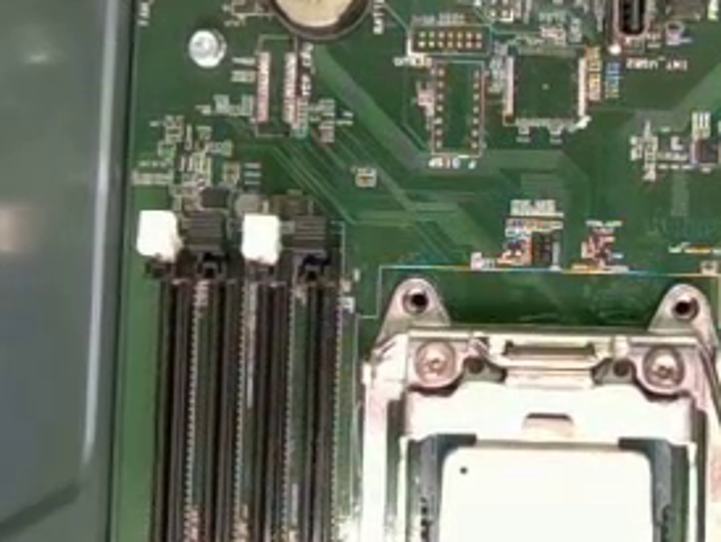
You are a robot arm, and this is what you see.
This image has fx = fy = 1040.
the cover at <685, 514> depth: 8.3 inches.
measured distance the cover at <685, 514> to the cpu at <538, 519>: 1.2 inches.
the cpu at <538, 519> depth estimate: 8.2 inches.
